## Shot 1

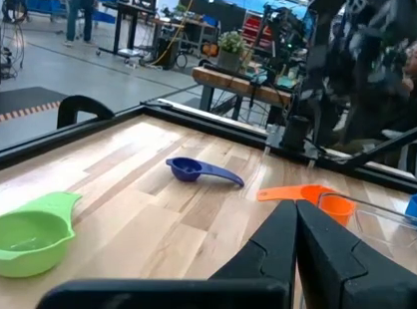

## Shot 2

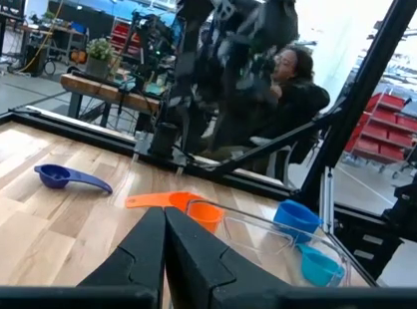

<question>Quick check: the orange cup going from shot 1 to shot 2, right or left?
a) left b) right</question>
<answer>a</answer>
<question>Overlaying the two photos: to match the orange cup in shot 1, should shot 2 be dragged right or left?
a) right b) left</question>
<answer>a</answer>
